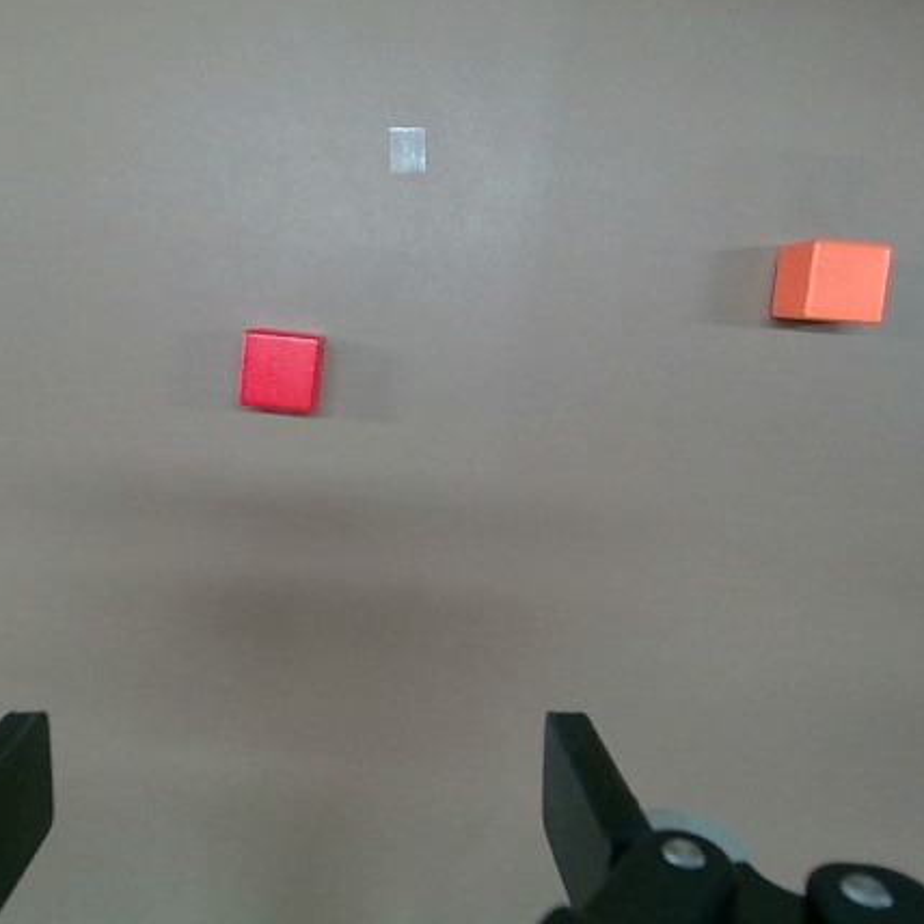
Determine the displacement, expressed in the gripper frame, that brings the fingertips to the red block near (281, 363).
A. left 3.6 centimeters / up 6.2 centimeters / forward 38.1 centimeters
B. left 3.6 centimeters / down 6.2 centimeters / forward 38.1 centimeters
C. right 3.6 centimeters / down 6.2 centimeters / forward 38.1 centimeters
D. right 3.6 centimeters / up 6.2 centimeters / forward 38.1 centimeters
A.
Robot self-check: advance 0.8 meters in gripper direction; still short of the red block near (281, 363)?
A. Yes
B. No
B.
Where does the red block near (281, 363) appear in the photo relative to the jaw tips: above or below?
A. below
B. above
B.
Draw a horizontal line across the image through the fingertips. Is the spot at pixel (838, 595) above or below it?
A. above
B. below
A.
